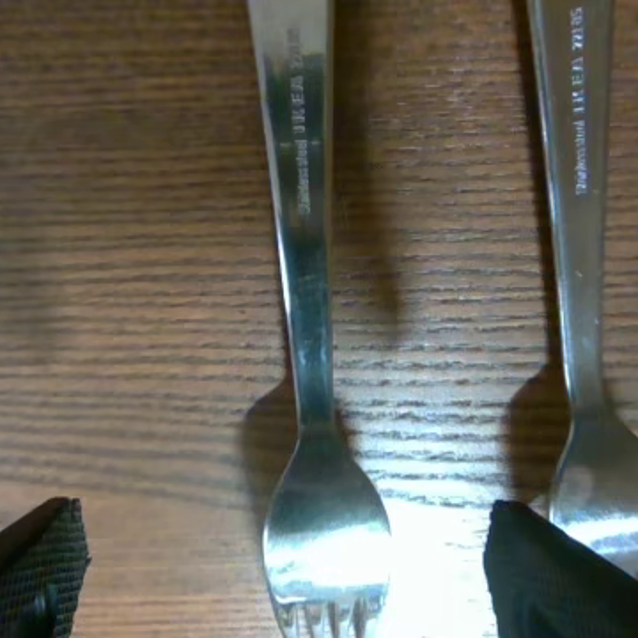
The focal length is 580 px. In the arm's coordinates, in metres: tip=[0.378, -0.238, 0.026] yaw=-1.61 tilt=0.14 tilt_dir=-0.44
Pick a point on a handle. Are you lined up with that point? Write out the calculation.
Handle: at (293, 32)
Where the gripper would land: (270, 430)
Gap right in the picture ≈ 0.004 m
Gap up in the picture ≈ 0.079 m
Picture right, in the arm's axes = (cos(yaw), sin(yaw)) = (cos(-1.61), sin(-1.61)) = (-0.039, -0.999)
Picture up, in the arm's axes = (-sin(yaw), cos(yaw)) = (0.999, -0.039)
Move = gap right × picture right + gap up × picture up = 0.004 × (-0.039, -0.999) + 0.079 × (0.999, -0.039) = (0.079, -0.007) m
New position = tip + move = (0.378, -0.238) + (0.079, -0.007) = (0.457, -0.245) m
Length of the move = √(0.079² + (-0.007)²) = 0.079 m
Lined up (within 0.02 m)? 0.079 ≥ 0.02, so no
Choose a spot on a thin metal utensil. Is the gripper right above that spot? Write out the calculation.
Thin metal utensil: at (612, 490)
Where the gripper would land: (270, 430)
Gap right in the picture ≈ 0.072 m
Gap up in the picture ≈ -0.010 m
Picture right, in the arm's axes = (cos(yaw), sin(yaw)) = (cos(-1.61), sin(-1.61)) = (-0.039, -0.999)
Picture up, in the arm's axes = (-sin(yaw), cos(yaw)) = (0.999, -0.039)
Move = gap right × picture right + gap up × picture up = 0.072 × (-0.039, -0.999) + (-0.010) × (0.999, -0.039) = (-0.013, -0.072) m
New position = tip + move = (0.378, -0.238) + (-0.013, -0.072) = (0.365, -0.310) m
Length of the move = √((-0.013)² + (-0.072)²) = 0.073 m
Lined up (within 0.02 m)? 0.073 ≥ 0.02, so no
